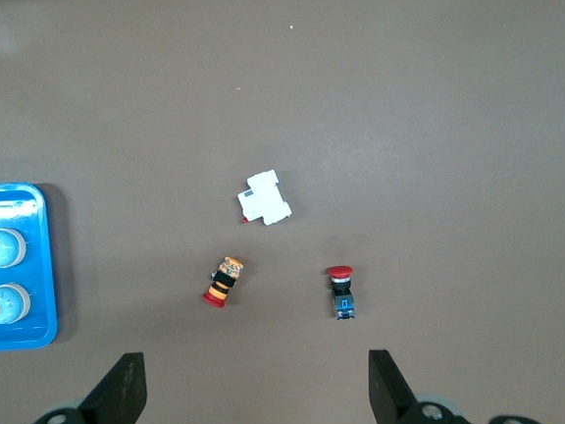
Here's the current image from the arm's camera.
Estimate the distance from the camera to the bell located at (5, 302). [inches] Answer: ~22.9 in
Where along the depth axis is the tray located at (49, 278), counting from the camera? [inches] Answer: ~23.1 in
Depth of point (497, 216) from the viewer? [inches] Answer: ~24.0 in
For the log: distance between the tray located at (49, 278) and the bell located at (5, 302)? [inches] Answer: ~3.0 in
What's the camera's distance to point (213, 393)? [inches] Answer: ~24.6 in
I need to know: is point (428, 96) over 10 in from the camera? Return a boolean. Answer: True
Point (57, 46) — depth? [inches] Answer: ~23.8 in
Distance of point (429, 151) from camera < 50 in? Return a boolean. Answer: True
